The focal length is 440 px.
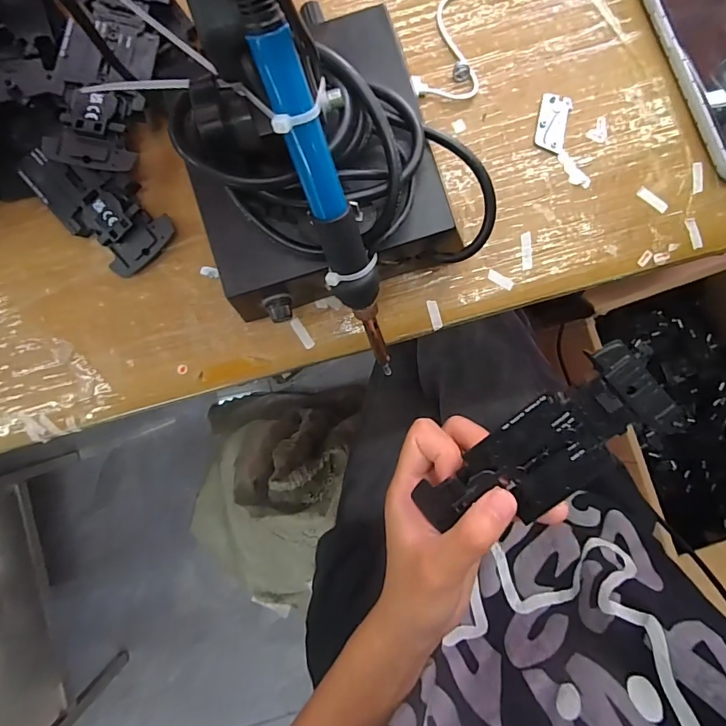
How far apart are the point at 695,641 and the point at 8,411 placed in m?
0.42

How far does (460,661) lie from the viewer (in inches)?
13.34

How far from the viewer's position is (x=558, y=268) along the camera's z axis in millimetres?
253

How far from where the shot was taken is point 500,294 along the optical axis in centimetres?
26.0

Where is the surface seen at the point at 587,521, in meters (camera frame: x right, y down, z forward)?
(0.203, 0.135, 0.396)

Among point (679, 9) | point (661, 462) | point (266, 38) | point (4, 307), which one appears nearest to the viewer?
point (266, 38)

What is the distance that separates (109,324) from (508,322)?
36.5cm

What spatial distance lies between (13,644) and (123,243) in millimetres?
1261

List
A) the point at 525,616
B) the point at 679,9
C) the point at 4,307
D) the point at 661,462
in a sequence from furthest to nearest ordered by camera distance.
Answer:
the point at 661,462, the point at 525,616, the point at 4,307, the point at 679,9

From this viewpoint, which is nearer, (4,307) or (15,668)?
(4,307)

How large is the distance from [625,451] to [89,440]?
114.9cm

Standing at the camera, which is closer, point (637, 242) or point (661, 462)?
point (637, 242)

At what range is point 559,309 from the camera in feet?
2.70

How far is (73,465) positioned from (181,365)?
1038 millimetres

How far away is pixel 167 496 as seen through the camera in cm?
122.6

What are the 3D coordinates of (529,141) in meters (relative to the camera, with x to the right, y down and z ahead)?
(0.104, -0.138, 0.245)

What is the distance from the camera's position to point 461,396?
47.9 cm

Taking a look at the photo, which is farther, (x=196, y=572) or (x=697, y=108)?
(x=196, y=572)

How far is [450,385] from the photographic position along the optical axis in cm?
48.3

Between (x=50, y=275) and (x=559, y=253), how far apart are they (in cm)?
31.5

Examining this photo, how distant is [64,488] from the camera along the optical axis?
3.719 ft

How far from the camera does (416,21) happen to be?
25.0cm

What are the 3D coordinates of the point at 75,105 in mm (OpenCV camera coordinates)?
(-158, -146, 243)
